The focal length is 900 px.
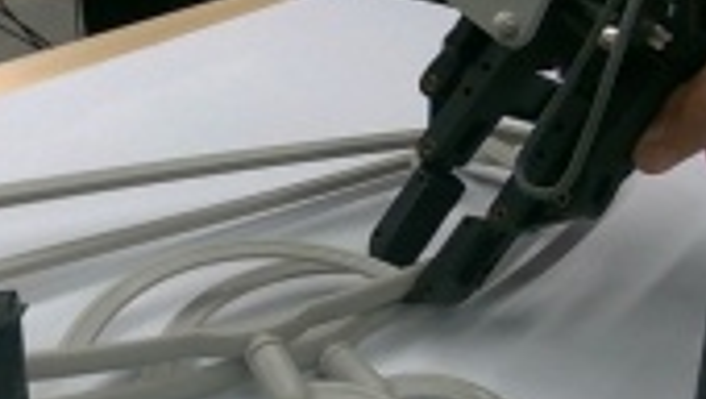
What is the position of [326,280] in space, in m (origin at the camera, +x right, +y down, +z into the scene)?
(-0.011, 0.032, 0.352)

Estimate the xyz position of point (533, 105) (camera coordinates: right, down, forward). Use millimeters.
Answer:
(59, -30, 309)

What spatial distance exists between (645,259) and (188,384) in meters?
0.198

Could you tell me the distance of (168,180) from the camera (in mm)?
422

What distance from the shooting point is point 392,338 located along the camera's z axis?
32.0 centimetres

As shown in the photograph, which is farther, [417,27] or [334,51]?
[417,27]

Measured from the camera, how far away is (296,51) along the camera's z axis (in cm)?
58.3

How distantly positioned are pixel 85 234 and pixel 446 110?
0.163 meters

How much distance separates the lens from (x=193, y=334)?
0.278 metres

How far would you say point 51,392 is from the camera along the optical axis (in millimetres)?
284

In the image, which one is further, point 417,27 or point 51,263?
point 417,27

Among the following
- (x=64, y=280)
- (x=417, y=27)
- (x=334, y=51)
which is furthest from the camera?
(x=417, y=27)

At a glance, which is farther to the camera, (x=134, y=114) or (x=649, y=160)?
(x=134, y=114)

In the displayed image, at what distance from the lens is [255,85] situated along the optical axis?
0.533 metres

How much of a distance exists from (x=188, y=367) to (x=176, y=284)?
67mm

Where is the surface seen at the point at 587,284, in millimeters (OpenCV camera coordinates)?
(91, 34, 357)

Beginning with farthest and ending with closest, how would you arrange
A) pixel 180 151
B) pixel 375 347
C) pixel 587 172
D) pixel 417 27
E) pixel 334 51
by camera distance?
1. pixel 417 27
2. pixel 334 51
3. pixel 180 151
4. pixel 375 347
5. pixel 587 172

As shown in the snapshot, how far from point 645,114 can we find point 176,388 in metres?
0.166

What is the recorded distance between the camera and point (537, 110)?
0.310 m

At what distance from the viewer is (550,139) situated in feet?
0.911

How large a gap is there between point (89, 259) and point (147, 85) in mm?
194

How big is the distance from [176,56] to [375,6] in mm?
174

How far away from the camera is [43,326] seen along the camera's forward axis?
1.042 feet
